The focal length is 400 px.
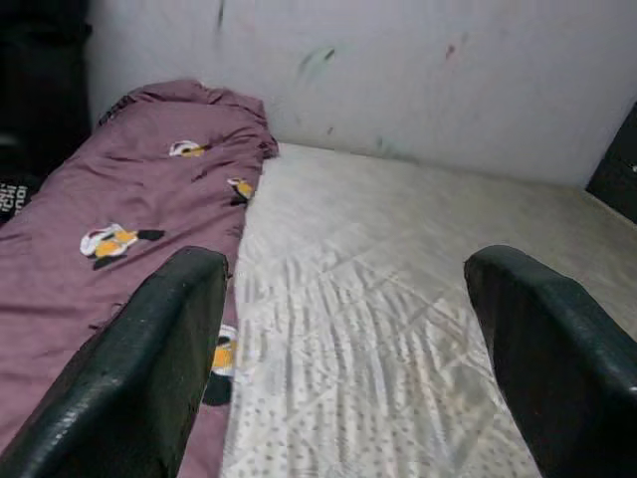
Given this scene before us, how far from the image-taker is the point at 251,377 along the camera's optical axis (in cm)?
55.8

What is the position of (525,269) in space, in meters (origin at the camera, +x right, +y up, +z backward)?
(0.042, -0.007, -0.082)

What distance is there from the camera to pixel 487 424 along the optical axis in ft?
1.840

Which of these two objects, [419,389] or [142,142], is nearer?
[419,389]

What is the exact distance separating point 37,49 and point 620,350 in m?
1.171

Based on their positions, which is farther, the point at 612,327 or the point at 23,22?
the point at 23,22

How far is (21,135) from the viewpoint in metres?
0.997

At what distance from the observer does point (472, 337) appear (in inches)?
27.91

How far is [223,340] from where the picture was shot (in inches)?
22.91

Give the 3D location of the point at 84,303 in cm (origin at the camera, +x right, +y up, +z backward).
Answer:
(-33.8, -10.1, -58.5)

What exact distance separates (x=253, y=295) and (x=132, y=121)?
673mm

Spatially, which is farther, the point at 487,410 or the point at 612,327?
the point at 487,410

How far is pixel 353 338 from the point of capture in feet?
2.154

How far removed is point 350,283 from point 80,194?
579 mm

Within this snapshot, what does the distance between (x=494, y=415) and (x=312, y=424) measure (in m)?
0.265

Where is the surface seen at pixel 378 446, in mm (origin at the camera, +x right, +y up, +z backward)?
(75, -265, -505)

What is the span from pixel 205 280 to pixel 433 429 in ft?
1.792

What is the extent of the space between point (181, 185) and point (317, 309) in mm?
436

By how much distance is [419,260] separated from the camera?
0.890m

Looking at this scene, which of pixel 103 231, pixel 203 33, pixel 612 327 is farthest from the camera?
pixel 203 33

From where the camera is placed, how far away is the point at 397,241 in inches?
37.04

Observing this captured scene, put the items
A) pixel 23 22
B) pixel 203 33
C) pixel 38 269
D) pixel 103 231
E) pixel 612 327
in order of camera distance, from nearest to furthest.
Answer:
pixel 612 327
pixel 38 269
pixel 103 231
pixel 23 22
pixel 203 33

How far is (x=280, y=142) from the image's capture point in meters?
1.372
